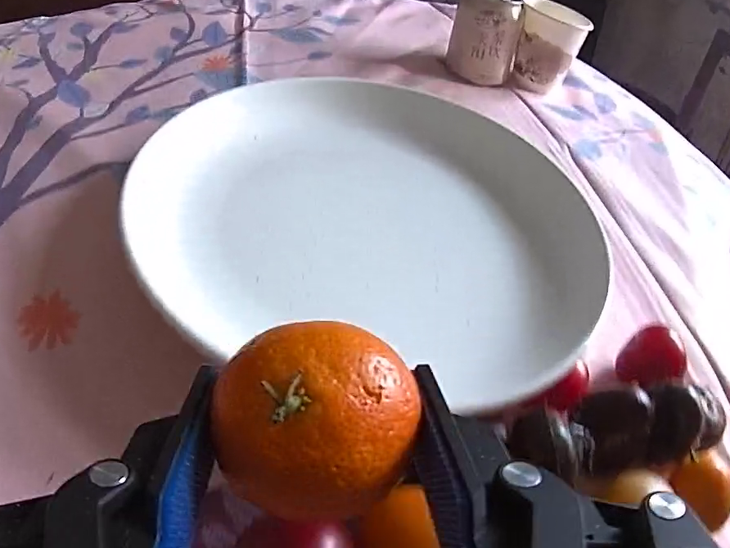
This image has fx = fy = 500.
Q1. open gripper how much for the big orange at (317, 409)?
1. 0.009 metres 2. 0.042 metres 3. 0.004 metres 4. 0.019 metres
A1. 2. 0.042 metres

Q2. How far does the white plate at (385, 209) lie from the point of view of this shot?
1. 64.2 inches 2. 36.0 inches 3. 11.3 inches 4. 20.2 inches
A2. 3. 11.3 inches

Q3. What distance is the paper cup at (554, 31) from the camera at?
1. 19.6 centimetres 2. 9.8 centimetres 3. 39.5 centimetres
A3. 3. 39.5 centimetres

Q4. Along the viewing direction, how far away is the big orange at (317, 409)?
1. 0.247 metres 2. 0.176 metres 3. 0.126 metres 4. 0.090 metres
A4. 4. 0.090 metres

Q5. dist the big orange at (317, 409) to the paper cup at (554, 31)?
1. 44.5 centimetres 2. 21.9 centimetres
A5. 1. 44.5 centimetres

